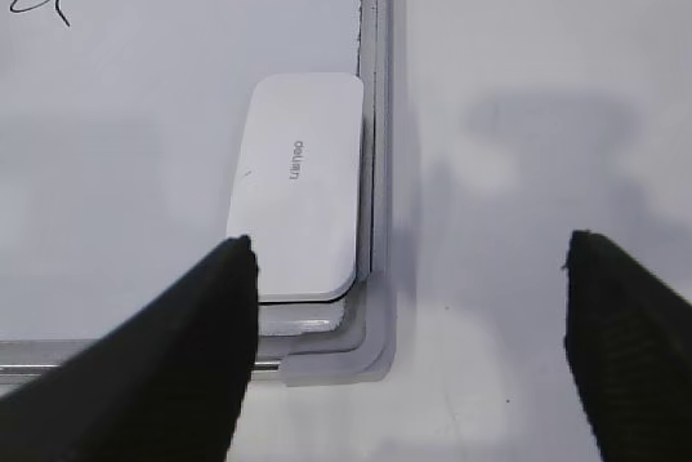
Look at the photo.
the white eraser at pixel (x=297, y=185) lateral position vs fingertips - Left: 5.2 cm
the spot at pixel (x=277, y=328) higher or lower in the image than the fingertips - Lower
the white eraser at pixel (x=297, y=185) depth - 30.8 cm
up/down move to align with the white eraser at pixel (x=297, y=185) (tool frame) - Down: 7.3 cm
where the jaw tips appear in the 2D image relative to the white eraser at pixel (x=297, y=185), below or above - Below
